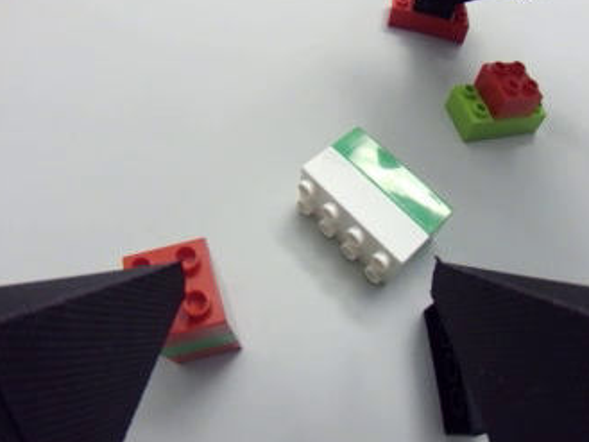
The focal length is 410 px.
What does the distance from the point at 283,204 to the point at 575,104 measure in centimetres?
24.6

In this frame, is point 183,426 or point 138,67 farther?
point 138,67

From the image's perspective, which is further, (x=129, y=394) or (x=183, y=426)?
(x=183, y=426)

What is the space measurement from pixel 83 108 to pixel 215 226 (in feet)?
0.43

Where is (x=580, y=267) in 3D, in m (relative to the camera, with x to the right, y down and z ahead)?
(0.167, 0.033, 0.196)

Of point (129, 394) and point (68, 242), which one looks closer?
point (129, 394)

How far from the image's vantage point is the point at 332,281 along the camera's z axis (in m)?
0.19

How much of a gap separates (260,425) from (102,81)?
23.5cm

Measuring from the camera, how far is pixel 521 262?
0.652 ft

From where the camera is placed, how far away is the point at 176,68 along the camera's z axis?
0.837ft

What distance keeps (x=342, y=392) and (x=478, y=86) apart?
194 mm

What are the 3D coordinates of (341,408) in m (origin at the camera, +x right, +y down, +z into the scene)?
(0.020, 0.084, 0.166)

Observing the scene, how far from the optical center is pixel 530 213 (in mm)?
212

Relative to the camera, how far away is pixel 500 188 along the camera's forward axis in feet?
0.72

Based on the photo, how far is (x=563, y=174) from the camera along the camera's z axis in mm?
226

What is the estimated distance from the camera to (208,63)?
257 millimetres

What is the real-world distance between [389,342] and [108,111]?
214mm

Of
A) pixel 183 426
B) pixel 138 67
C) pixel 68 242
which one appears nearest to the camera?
pixel 183 426

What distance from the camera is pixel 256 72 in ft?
0.84

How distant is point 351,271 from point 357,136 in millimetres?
65

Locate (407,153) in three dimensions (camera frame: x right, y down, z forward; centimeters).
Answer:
(6.6, -3.9, 22.9)

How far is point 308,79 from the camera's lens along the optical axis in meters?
0.25

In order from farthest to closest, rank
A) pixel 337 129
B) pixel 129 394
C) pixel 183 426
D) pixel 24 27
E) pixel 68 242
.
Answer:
1. pixel 24 27
2. pixel 337 129
3. pixel 68 242
4. pixel 183 426
5. pixel 129 394
